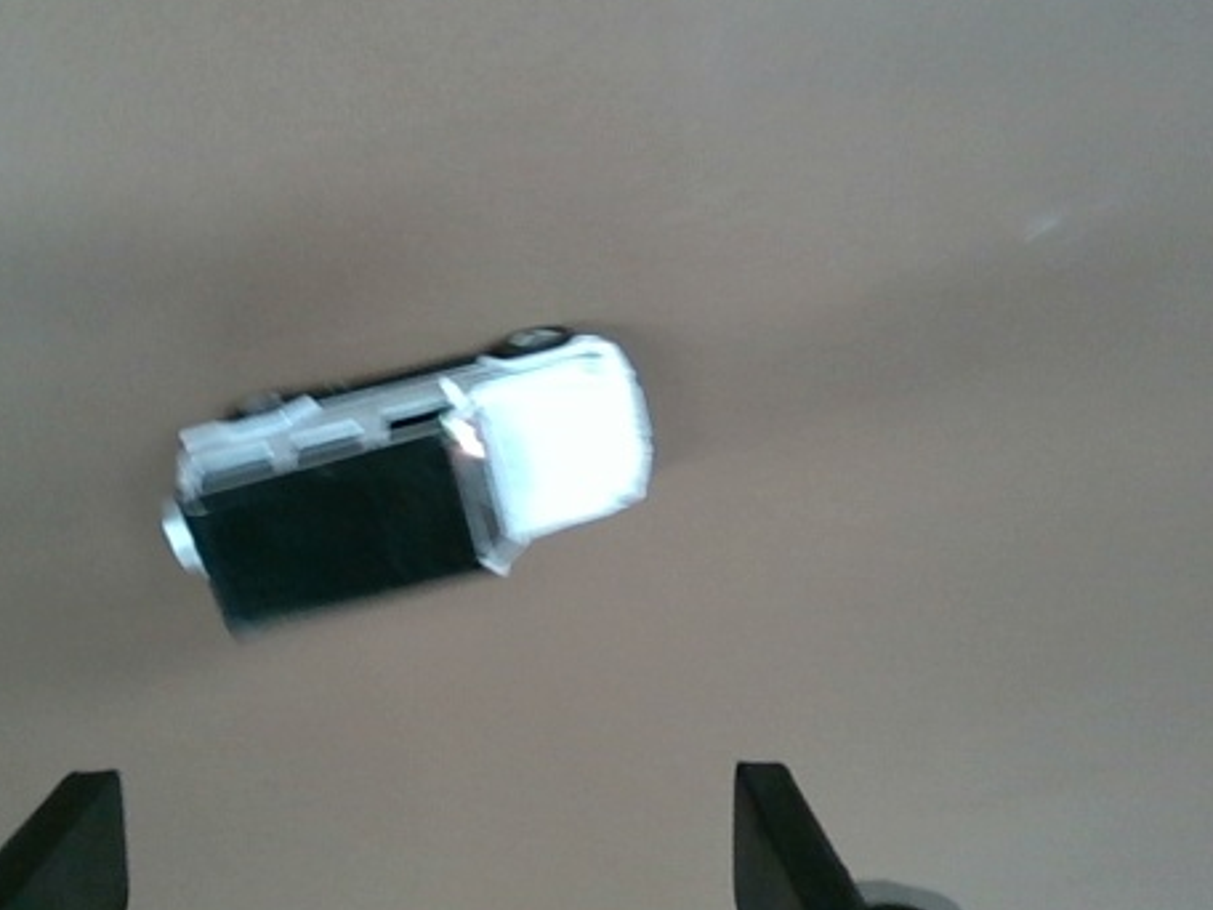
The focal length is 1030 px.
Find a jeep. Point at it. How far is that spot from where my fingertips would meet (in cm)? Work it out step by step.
Where the fingertips would meet: at (435, 787), depth ~ 16.4 cm
Jeep: at (413, 496), depth ~ 26.4 cm
Forward = object depth - fingertip depth = 26.4 - 16.4 = 10.0 cm
Right of the fingertips ~ -1.2 cm
Down from the fingertips ~ -3.7 cm
Total distance = sqrt(forward**2 + right**2 + down**2) = sqrt(10.0**2 + (-1.2)**2 + (-3.7)**2) = 10.7 cm
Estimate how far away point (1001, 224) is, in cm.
29.8
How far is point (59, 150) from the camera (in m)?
0.273
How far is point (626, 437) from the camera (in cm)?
28.2
